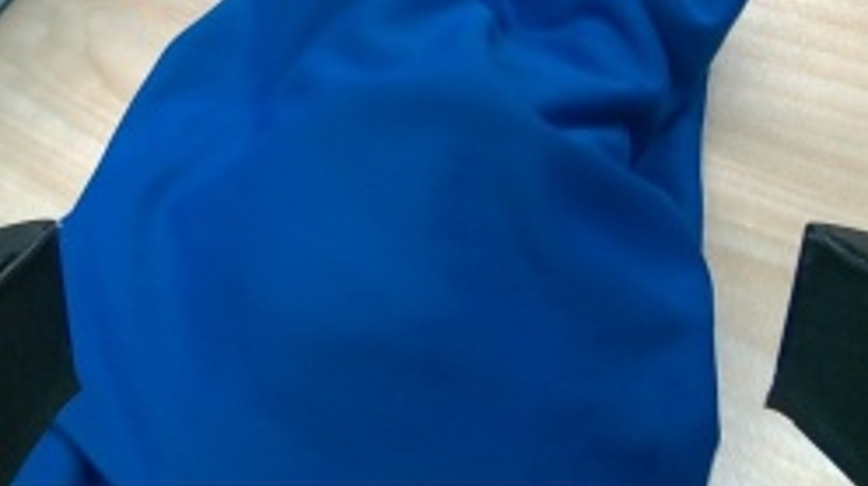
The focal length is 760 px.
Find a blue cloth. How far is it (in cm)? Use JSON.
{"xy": [432, 232], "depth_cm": 12.8}
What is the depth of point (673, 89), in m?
0.157
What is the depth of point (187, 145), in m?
0.168
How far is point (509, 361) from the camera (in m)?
0.125
